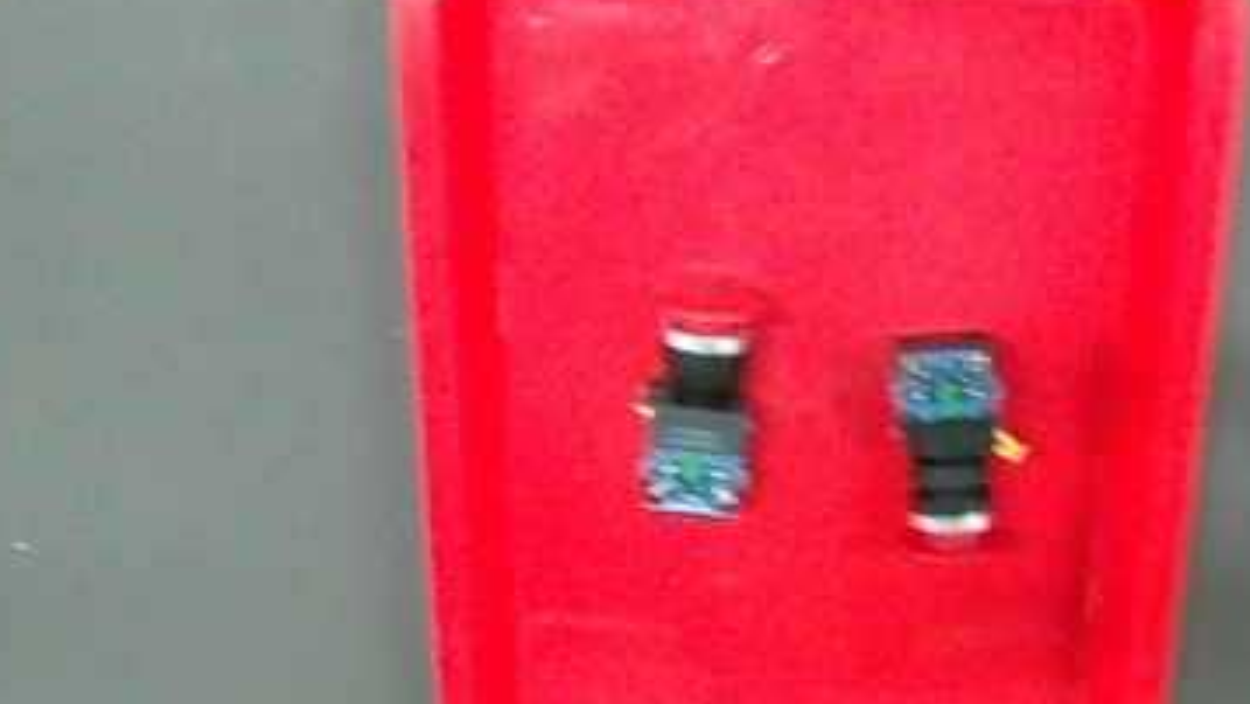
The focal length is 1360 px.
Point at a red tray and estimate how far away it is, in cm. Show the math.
Pixel: (845, 120)
Endpoints: (419, 359), (1207, 380)
Size in pixels = √((1207 - 419)² + (380 - 359)²) = 788 px
Physical size ≈ 26.5 cm
Depth = focal length × physical size / size in pixels = 1360 × 26.5 / 788 = 45.7 cm
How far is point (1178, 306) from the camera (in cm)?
44.9
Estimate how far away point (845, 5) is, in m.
0.441
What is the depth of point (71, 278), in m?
0.472
